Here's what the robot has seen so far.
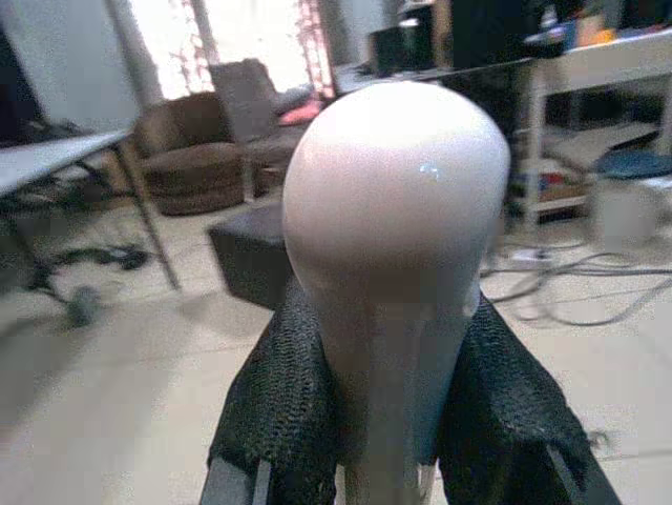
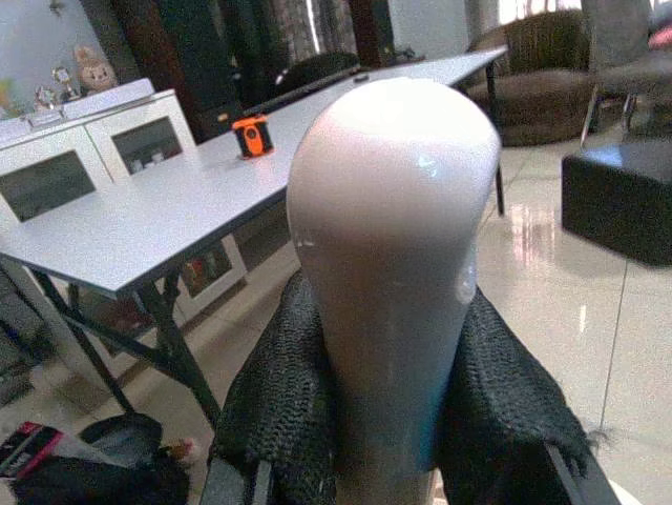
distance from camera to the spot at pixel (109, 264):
591 millimetres
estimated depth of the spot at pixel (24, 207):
1159 millimetres
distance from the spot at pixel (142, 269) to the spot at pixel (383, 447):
545 millimetres
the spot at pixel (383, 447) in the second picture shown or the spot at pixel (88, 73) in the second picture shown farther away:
The spot at pixel (88, 73) in the second picture shown
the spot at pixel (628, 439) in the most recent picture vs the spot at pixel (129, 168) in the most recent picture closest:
The spot at pixel (628, 439) in the most recent picture
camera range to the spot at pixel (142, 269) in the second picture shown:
546 millimetres
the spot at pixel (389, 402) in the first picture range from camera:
61 millimetres
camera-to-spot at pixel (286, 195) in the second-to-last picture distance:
61 millimetres
